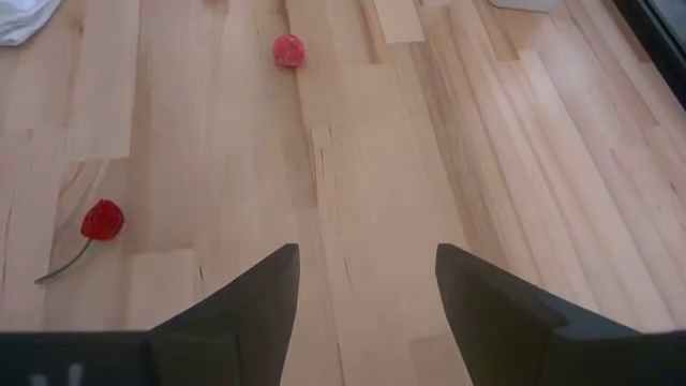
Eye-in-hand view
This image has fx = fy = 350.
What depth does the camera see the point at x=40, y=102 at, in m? about 0.281 m
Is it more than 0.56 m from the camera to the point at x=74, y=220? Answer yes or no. no
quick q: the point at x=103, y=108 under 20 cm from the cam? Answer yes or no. no
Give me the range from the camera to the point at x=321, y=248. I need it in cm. about 25.8 cm
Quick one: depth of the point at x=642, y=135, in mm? about 334 mm
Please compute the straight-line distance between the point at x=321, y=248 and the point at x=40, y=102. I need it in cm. about 25.8 cm
